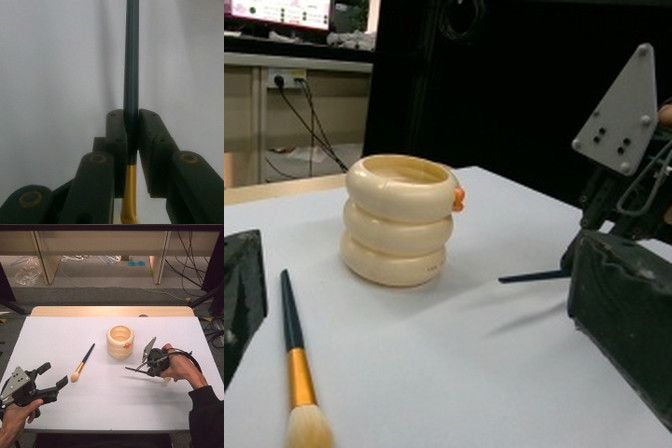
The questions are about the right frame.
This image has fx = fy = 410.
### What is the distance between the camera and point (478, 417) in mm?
260 millimetres

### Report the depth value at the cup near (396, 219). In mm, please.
332 millimetres

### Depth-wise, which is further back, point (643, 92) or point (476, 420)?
point (643, 92)

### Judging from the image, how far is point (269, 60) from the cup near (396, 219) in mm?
1409 millimetres

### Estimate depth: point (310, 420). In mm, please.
212 millimetres

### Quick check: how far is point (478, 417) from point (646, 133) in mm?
224 millimetres

